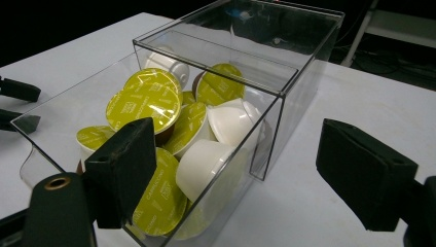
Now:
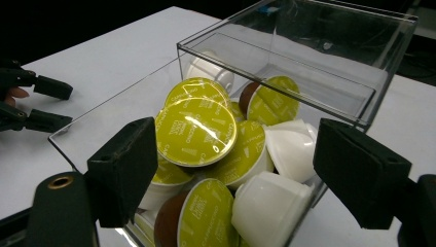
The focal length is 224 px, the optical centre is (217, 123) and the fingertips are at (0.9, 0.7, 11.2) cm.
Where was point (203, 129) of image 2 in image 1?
[151, 107]
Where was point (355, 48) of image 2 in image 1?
[299, 42]
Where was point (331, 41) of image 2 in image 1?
[280, 37]
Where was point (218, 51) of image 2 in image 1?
[174, 47]
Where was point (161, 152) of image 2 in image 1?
[113, 128]
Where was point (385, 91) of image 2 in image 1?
[303, 69]
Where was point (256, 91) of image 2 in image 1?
[202, 77]
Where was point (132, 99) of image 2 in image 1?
[94, 92]
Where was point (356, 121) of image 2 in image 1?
[278, 94]
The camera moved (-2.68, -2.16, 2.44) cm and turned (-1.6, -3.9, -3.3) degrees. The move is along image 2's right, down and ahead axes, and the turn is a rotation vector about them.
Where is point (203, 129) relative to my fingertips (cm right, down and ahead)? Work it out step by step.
In image 1: (151, 107)
Lens distortion: small
Corrected for the turn = (151, 107) rotated by (1.6, 3.9, 3.3) degrees = (168, 98)
Shift in x = 168 - 203 = -35 px
Pixels from centre = 168 - 217 = -49 px
Depth = (focal length * move right - pixels from centre * move ahead) / shift = (224 * (-2.68) - (-49) * 2.44) / (-35) = (-600.32 - (-119.56)) / (-35) = -480.76 / (-35) = 13.7 cm
Right of the camera = (x - centre x) * depth / focal length = (203 - 217) * 13.7 / 224 = -0.9 cm
Down from the camera = (y - centre y) * depth / focal length = (129 - 123) * 13.7 / 224 = 0.4 cm
From the fingertips = (right, down, depth) - fingertips = (-0.9, 0.4, 13.7) - (0.9, 0.7, 11.2) = (-1.8, -0.3, 2.5) cm
Between the fingers? no
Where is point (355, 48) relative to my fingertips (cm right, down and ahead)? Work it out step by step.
In image 1: (299, 42)
Lens distortion: small
Corrected for the turn = (299, 42) rotated by (1.6, 3.9, 3.3) degrees = (323, 38)
Shift in x = 323 - 355 = -32 px
Pixels from centre = 323 - 217 = 106 px
Depth = (focal length * move right - pixels from centre * move ahead) / shift = (224 * (-2.68) - 106 * 2.44) / (-32) = (-600.32 - 258.64) / (-32) = -858.96 / (-32) = 26.8 cm
Right of the camera = (x - centre x) * depth / focal length = (355 - 217) * 26.8 / 224 = 16.5 cm
Down from the camera = (y - centre y) * depth / focal length = (48 - 123) * 26.8 / 224 = -9.0 cm
From the fingertips = (right, down, depth) - fingertips = (16.5, -9.0, 26.8) - (0.9, 0.7, 11.2) = (15.6, -9.7, 15.6) cm
Between the fingers? no
